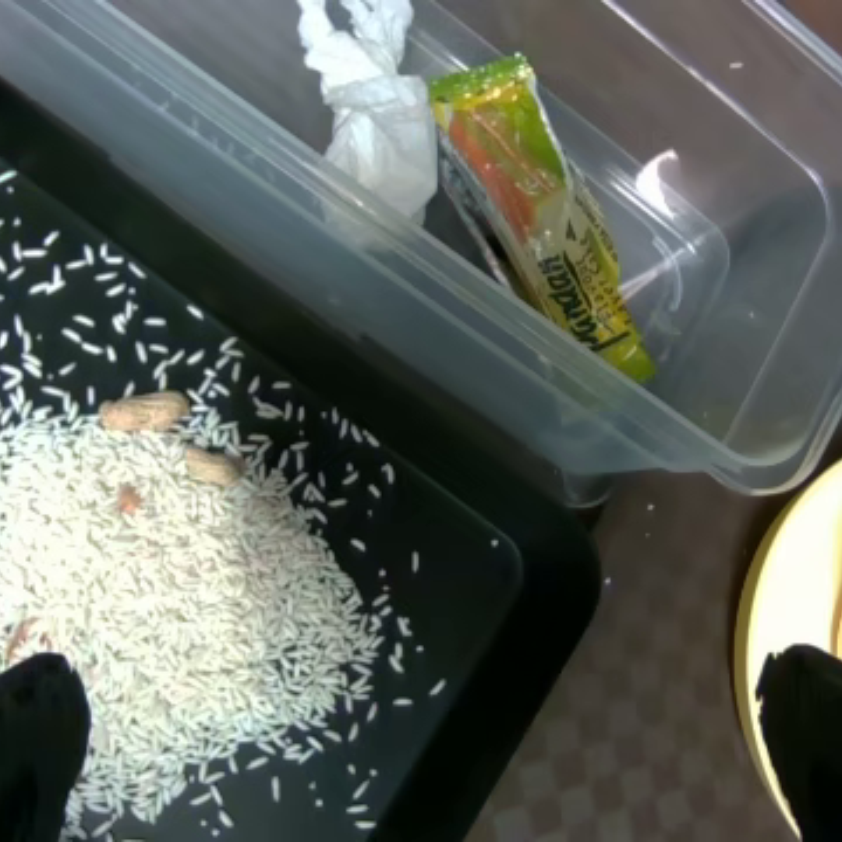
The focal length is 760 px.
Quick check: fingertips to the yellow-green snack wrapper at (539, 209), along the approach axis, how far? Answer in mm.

213 mm.

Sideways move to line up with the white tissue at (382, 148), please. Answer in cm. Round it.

1 cm to the left, approximately.

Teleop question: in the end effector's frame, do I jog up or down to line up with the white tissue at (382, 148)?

In gripper coordinates, pointing straight at the white tissue at (382, 148) requires the gripper to move up.

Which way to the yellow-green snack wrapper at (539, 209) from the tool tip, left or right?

Easy: right.

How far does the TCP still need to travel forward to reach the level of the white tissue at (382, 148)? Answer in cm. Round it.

The white tissue at (382, 148) is 19 cm ahead.

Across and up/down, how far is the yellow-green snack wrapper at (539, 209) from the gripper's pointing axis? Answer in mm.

Go 46 mm to the right and 20 mm up.

